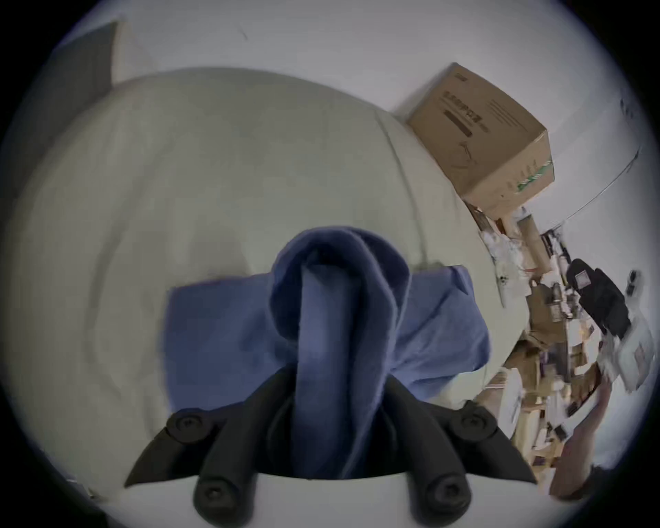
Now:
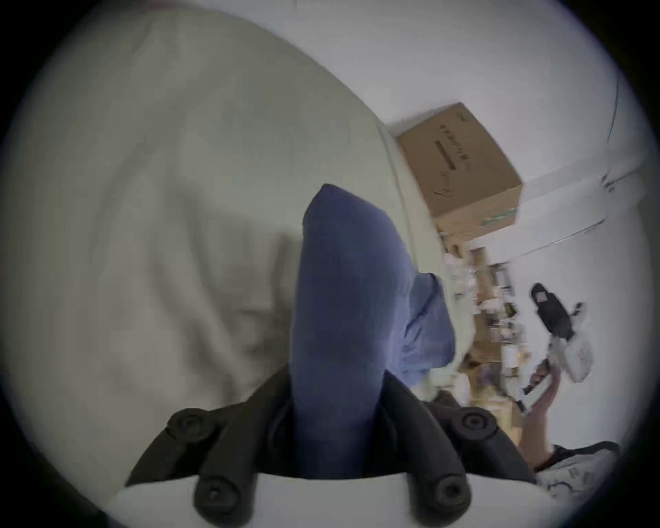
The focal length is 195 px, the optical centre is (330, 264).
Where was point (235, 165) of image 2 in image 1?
[182, 220]
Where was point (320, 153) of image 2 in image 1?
[276, 172]
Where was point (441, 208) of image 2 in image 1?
[468, 183]
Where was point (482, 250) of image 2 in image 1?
[529, 218]
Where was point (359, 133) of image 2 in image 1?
[342, 130]
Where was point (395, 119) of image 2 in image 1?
[400, 101]
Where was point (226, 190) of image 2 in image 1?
[175, 245]
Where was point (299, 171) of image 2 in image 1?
[247, 201]
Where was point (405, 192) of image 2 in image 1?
[413, 176]
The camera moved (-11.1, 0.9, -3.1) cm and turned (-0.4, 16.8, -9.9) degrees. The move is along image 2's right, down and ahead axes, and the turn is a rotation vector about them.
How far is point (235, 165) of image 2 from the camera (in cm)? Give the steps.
Match in image 1: (182, 220)
Lens distortion: too large to triangulate
Estimated depth ≈ 15.2 cm
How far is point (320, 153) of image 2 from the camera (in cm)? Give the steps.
Match in image 1: (276, 172)
Lens distortion: too large to triangulate
Estimated depth ≈ 26.2 cm
